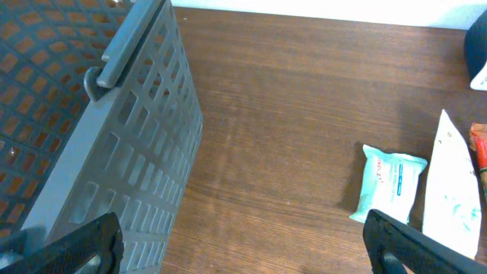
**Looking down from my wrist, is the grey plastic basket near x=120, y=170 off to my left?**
yes

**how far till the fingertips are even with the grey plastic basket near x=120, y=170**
Counting only the direction the gripper points, the grey plastic basket near x=120, y=170 is ahead of the jaw tips by 9.3 cm.

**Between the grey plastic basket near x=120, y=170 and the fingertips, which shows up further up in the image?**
In the image, the grey plastic basket near x=120, y=170 appears further up.

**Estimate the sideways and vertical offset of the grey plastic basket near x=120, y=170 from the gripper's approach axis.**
The alignment correction needed for the grey plastic basket near x=120, y=170 in the gripper's frame is 9.8 cm left and 3.6 cm down.

